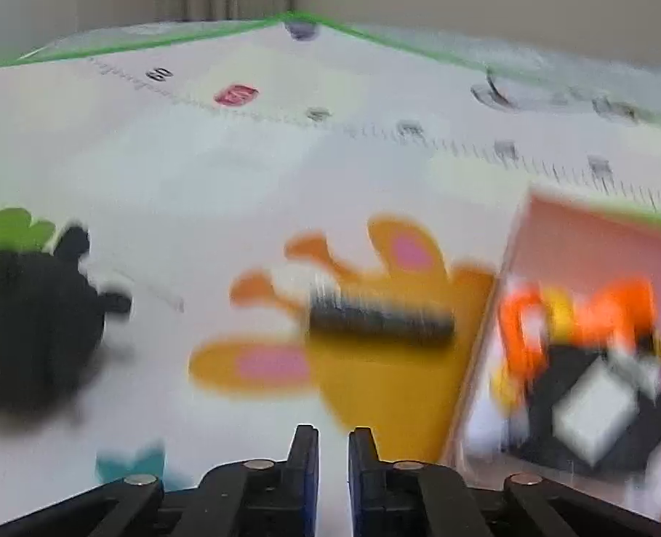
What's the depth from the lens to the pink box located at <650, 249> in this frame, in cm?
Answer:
26.1 cm
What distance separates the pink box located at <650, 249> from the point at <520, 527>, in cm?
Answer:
24.2 cm
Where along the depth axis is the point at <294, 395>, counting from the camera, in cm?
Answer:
25.2 cm
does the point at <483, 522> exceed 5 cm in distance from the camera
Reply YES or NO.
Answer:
YES
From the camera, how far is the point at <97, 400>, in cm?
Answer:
24.4 cm
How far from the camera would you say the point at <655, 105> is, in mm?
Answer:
741 mm
